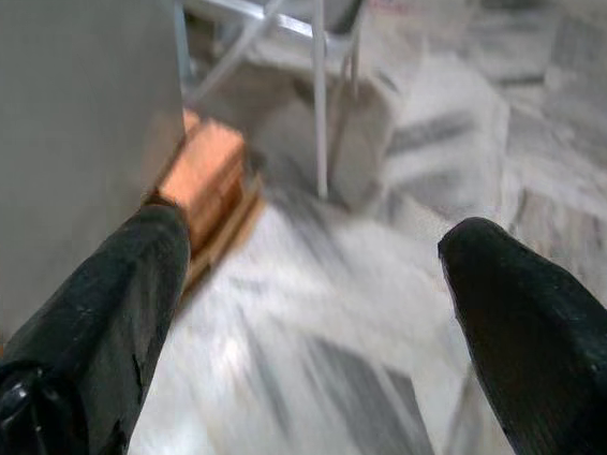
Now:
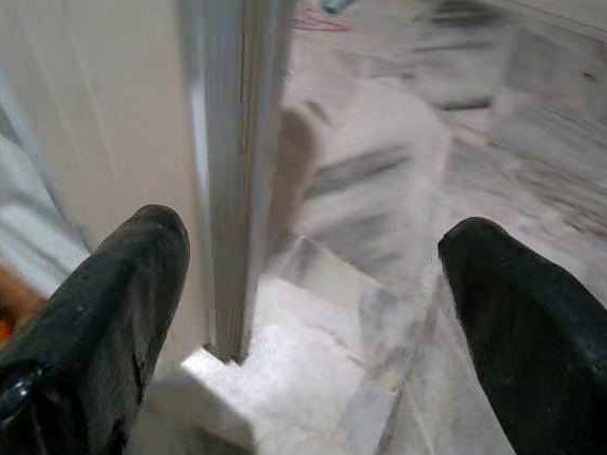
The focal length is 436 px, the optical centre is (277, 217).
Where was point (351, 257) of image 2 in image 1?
[432, 205]
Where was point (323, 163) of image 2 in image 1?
[398, 127]
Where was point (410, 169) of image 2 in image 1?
[475, 134]
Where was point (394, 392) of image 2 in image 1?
hidden
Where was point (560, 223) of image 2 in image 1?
out of view
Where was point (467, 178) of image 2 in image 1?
[526, 143]
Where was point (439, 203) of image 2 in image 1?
[505, 163]
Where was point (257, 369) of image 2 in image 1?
[364, 294]
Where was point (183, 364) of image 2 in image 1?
[301, 288]
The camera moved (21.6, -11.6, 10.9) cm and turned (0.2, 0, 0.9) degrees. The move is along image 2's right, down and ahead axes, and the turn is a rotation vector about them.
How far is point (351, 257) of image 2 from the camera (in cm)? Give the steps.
Same point in image 1: (432, 205)
Lens distortion: small
With the camera's turn undone = (432, 205) rotated by (-0.2, 0, -0.9) degrees = (432, 204)
Parallax in x = 432 - 351 = 81 px
Pixels from centre = 432 - 277 = 155 px
Depth = (focal length · move right - pixels from centre · move ahead) / parallax = (436 · 21.6 - 155 · 10.9) / 81 = (9417.6 - 1689.5) / 81 = 7728.1 / 81 = 95.4 cm
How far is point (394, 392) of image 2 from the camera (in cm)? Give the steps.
Same point in image 1: hidden, so can't triangulate
Estimated depth ≈ 79.2 cm
